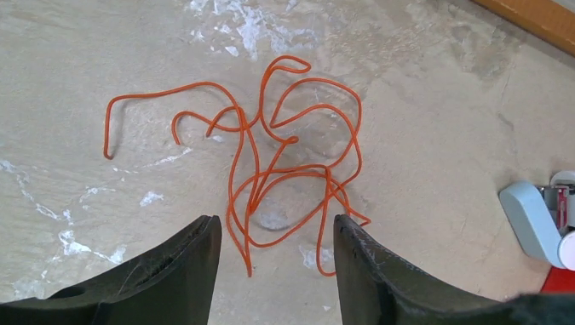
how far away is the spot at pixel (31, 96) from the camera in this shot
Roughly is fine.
approx. 20 cm
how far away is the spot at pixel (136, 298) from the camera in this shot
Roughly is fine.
approx. 7 cm
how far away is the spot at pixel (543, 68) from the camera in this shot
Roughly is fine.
approx. 26 cm
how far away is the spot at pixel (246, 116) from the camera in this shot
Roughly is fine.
approx. 22 cm
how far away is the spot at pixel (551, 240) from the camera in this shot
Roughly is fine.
approx. 24 cm
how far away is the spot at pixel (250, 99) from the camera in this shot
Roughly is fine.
approx. 22 cm
